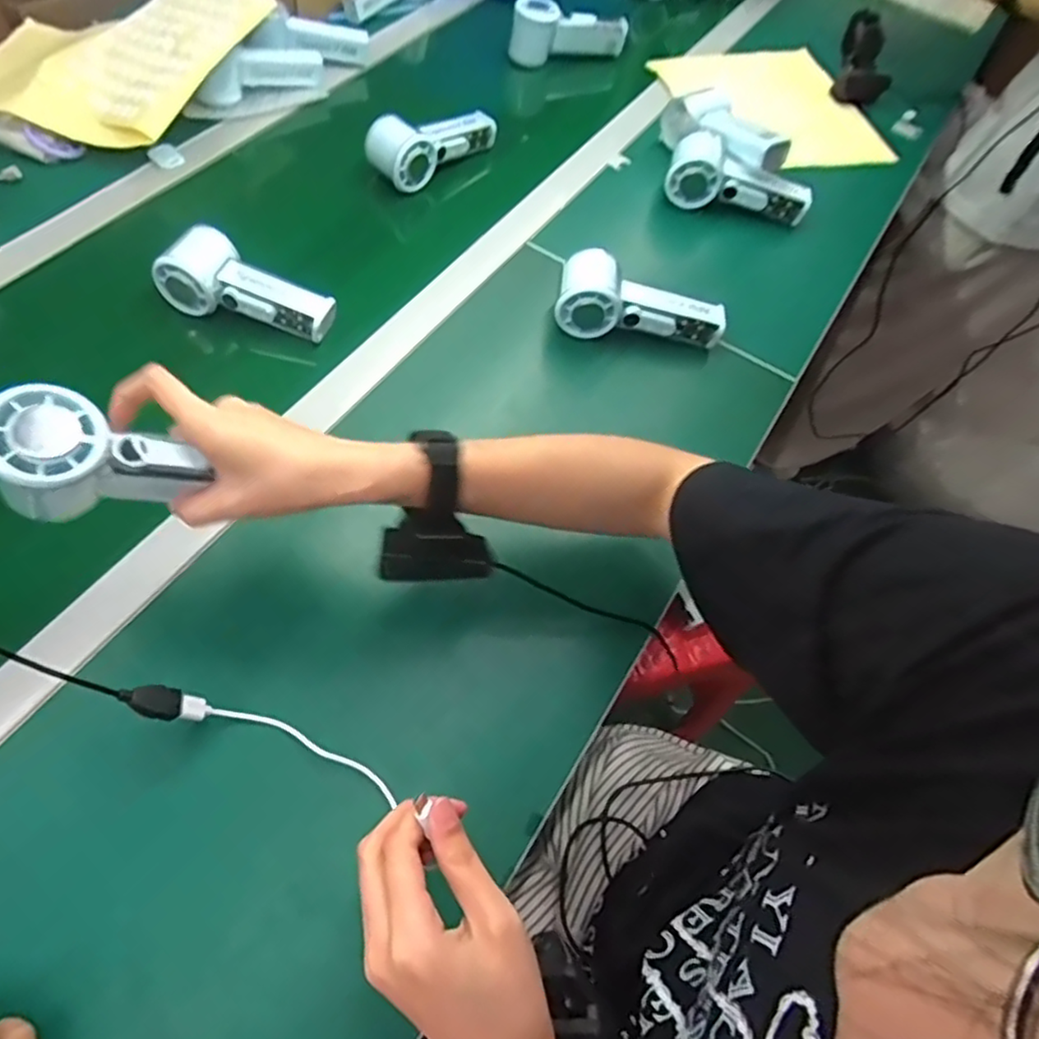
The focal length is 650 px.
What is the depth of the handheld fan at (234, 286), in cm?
57.5
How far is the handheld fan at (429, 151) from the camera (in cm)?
71.4
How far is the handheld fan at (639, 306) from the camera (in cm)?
58.1
